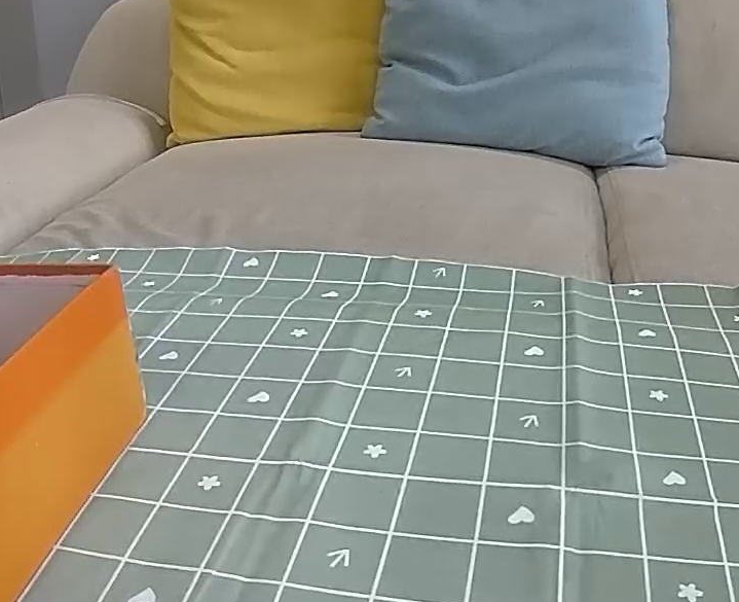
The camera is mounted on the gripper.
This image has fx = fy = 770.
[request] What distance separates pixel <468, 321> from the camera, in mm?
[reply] ~648mm
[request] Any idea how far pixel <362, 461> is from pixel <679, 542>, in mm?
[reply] ~201mm
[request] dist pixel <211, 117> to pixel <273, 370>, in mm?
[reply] ~793mm
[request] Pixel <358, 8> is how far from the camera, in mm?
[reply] ~1180mm
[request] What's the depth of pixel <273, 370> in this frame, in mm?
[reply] ~579mm
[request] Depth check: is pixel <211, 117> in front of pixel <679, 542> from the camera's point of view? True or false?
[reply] false
